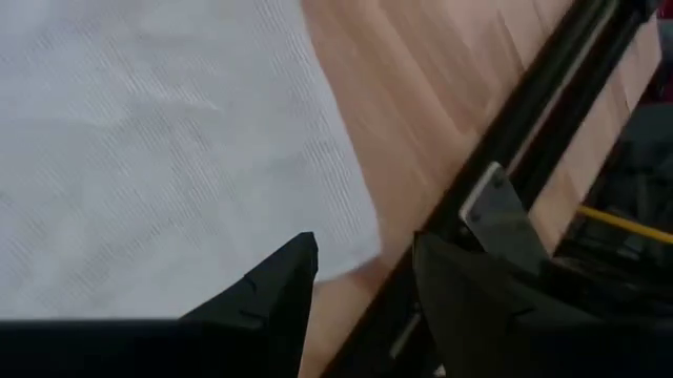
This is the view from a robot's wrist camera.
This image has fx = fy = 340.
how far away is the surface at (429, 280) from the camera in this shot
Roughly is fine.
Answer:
0.09 m
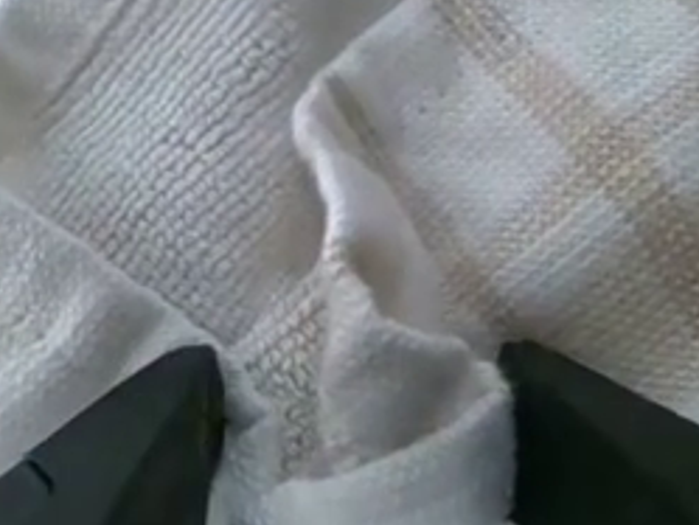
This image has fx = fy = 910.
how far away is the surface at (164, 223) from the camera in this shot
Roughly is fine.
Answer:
0.10 m
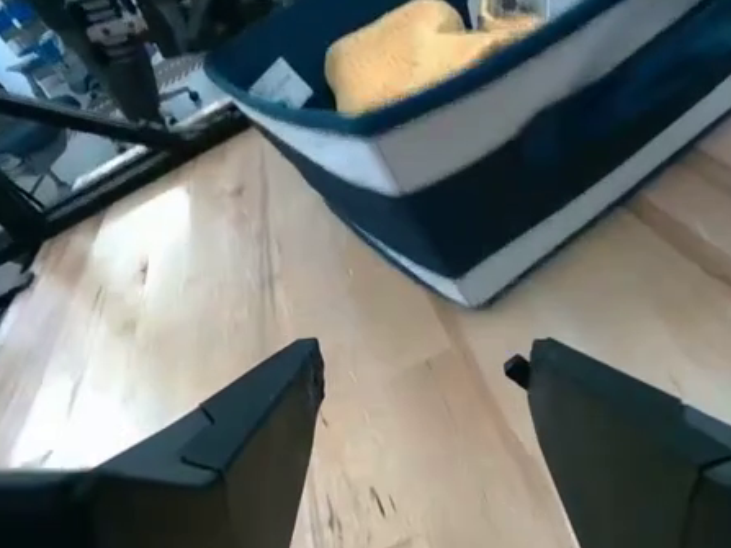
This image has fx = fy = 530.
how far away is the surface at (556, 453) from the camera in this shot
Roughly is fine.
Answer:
0.09 m
